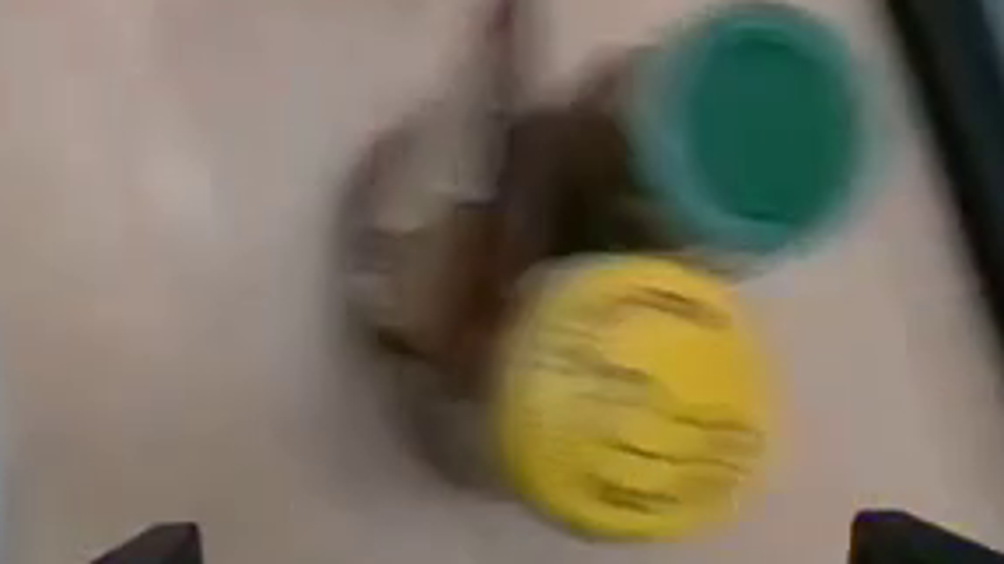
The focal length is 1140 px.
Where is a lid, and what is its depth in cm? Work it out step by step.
Position in the image: (631, 373)
Edge pixels: (634, 257), (634, 537)
Apparent size = 537 - 257 = 280 px
Physical size ≈ 4.6 cm
Depth = focal length * physical size / apparent size = 1140 * 4.6 / 280 = 18.7 cm
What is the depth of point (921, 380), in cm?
31.0
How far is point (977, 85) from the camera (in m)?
0.298
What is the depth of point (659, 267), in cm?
18.5
